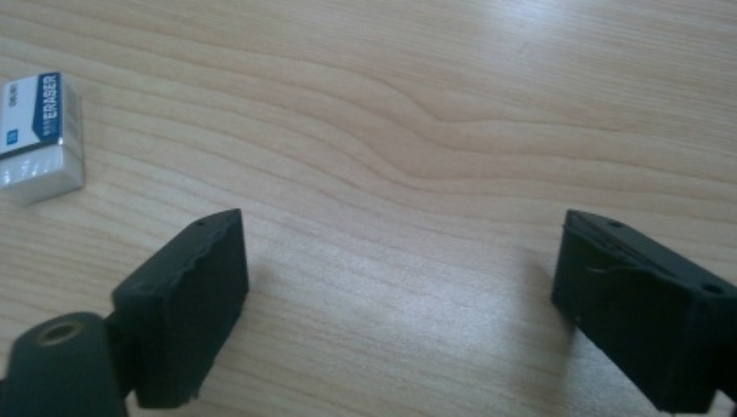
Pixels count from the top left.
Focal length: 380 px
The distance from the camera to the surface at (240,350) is 3.7 inches.
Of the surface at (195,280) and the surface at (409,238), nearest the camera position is the surface at (195,280).
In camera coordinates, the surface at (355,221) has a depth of 4.3 inches.
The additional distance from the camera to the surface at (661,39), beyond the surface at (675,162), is 1.1 inches.
